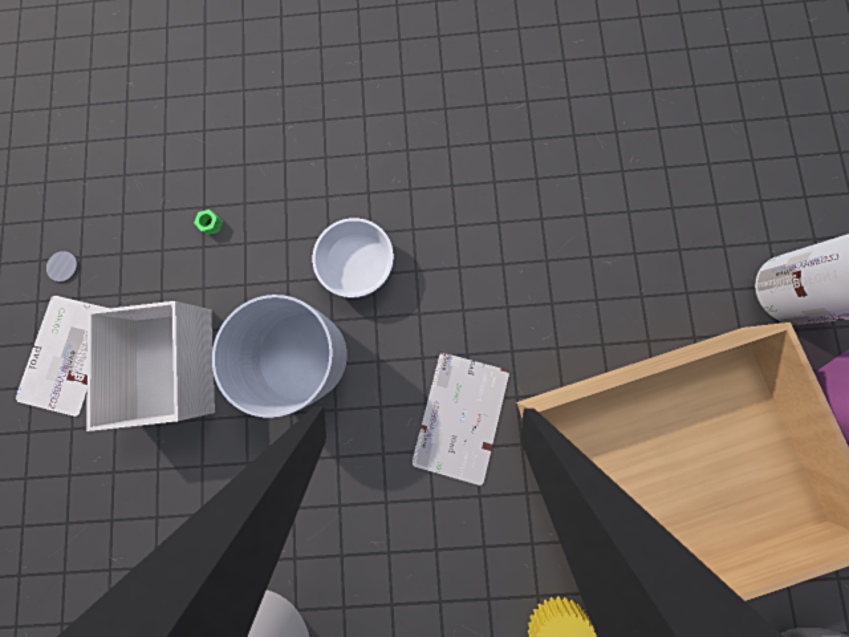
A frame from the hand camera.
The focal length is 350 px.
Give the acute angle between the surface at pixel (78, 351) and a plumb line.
90 deg

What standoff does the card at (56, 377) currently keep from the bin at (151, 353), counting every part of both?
2.0 centimetres

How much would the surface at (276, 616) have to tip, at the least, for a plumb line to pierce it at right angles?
90 deg

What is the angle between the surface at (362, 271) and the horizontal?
0 deg

